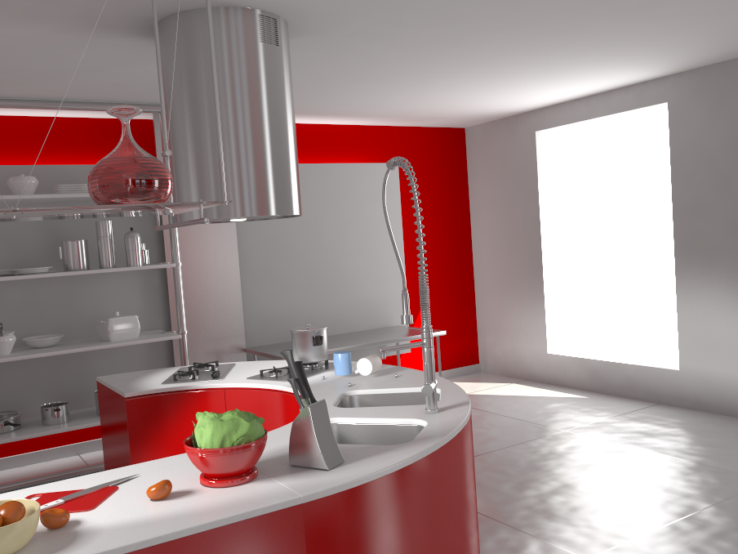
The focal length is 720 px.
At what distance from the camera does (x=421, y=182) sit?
7.35m

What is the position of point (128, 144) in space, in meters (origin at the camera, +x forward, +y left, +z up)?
(1.86, 0.62, 0.34)

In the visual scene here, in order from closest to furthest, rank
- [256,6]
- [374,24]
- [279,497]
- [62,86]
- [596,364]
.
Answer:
[279,497]
[256,6]
[374,24]
[62,86]
[596,364]

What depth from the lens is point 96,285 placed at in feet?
17.6

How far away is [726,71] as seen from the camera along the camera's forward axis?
17.1 ft

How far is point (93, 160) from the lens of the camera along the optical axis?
565 centimetres

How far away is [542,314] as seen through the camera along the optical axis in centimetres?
694

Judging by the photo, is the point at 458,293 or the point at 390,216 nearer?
the point at 390,216

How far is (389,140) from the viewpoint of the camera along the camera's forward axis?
7138 mm

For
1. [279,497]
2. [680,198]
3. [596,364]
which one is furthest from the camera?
[596,364]

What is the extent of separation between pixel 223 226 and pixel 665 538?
389cm

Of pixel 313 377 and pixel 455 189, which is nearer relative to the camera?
pixel 313 377

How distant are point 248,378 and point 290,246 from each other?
9.43 feet

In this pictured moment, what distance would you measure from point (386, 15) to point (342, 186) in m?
2.98

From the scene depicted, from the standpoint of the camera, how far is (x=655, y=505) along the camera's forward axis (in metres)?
3.84

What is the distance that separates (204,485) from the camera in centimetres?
195

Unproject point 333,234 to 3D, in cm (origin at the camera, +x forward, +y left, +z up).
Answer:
(646, 32, 38)

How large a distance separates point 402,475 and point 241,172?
5.84 feet

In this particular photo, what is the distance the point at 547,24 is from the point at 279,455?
289 cm

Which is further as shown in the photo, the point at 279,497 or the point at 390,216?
the point at 390,216

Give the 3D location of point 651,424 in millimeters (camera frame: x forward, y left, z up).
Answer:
(5349, -2087, -1087)

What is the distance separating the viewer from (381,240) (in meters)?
6.74

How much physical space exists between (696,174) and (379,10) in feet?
10.4
